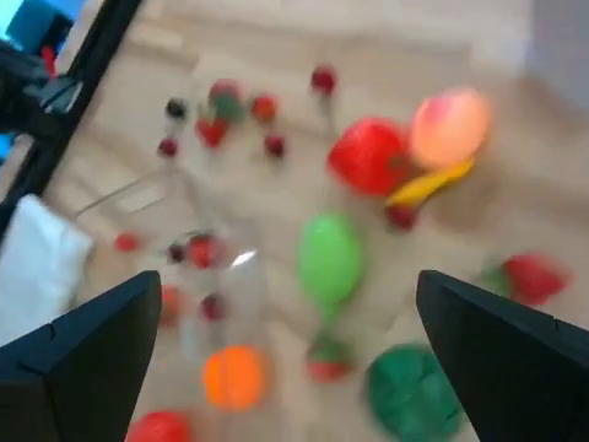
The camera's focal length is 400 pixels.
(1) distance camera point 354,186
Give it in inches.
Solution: 13 in
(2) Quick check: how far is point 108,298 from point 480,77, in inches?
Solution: 13 in
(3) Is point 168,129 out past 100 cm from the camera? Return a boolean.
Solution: false
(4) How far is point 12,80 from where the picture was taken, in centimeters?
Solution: 53 cm
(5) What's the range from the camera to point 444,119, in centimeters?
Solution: 29 cm
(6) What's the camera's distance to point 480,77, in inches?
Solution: 13 in
